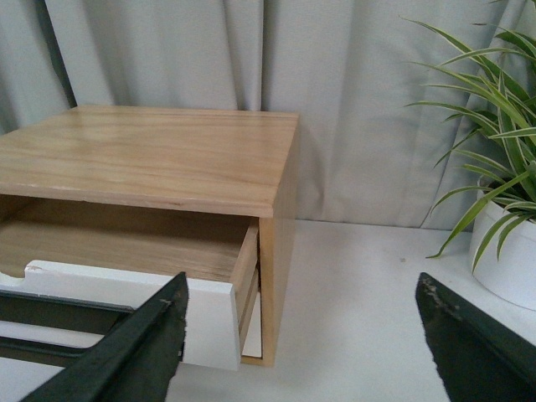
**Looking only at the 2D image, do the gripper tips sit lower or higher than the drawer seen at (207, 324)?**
higher

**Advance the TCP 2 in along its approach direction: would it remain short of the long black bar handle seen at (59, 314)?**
yes

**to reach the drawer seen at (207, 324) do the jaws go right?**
no

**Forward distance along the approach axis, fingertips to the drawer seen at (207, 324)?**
roughly 7.3 cm

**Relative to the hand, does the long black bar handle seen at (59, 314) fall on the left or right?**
left

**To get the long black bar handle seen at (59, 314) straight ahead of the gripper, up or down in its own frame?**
down

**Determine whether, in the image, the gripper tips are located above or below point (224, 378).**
above

